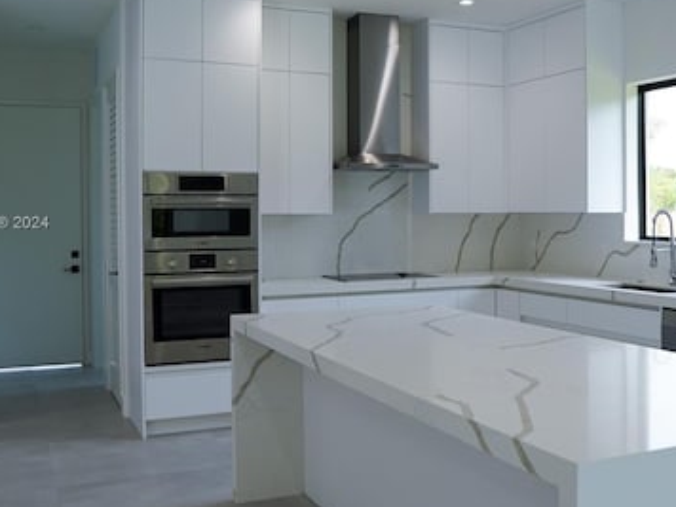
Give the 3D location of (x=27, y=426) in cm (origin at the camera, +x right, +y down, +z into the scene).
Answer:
(-195, 109, 556)

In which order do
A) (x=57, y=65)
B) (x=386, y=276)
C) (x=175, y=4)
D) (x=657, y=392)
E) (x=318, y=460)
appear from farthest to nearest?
(x=57, y=65) → (x=386, y=276) → (x=175, y=4) → (x=318, y=460) → (x=657, y=392)

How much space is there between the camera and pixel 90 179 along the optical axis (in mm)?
7529

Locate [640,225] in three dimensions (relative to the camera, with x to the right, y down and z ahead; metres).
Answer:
(2.10, -0.20, 5.65)

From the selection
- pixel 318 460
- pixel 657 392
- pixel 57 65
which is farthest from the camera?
pixel 57 65

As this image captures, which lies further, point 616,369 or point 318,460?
point 318,460

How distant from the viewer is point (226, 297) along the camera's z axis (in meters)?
5.36

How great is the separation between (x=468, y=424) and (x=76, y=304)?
631 centimetres

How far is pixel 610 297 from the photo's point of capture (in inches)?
191

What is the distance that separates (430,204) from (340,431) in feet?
9.58

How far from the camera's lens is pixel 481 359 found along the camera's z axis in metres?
2.50

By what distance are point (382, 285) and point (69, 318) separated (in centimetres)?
323

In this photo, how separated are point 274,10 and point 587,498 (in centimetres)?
484

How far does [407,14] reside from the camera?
236 inches

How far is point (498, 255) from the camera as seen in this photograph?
6.80 metres

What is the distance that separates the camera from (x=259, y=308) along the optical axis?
5.47 meters

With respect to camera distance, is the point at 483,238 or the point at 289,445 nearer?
the point at 289,445

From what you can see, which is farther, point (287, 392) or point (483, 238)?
point (483, 238)

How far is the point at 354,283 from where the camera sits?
5.64 metres

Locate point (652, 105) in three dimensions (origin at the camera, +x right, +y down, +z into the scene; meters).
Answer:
(2.16, -1.02, 5.56)

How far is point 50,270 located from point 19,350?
0.72 metres

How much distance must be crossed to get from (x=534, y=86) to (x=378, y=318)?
125 inches

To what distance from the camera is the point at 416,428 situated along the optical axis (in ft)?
9.57
